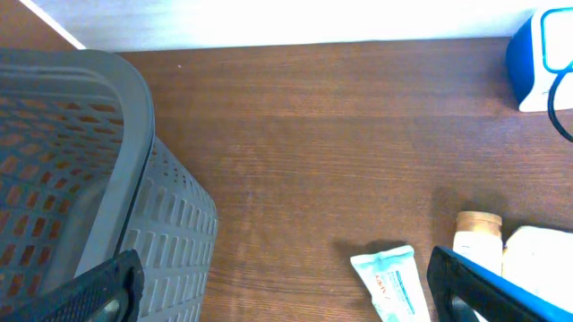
**Question:** The basket at (89,179) from pixel (124,305), distance, in cm? Round it.
**Answer:** 46

**Question:** Give the depth of pixel (42,176) relative to the camera. Answer in cm. Round it.
**Answer:** 38

**Question:** i need the depth for the basket at (89,179)
Answer in cm. Round it.
**Answer:** 46

**Question:** How far does pixel (273,15) lie from the point of view of this shot, in cm? Round it.
**Answer:** 49

**Question:** How far are pixel (239,85) and pixel (414,185) from each other, in cm? Round it.
**Answer:** 34

**Question:** Estimate the camera's range to pixel (124,305). Answer in cm. Round it.
**Answer:** 8

**Question:** If I drew a straight line from pixel (235,287) to pixel (273,15), how long would it be, in cm? Round it.
**Answer:** 44

**Question:** Which of the two, pixel (235,287) or pixel (239,85), is further from the camera?
**Answer:** pixel (239,85)

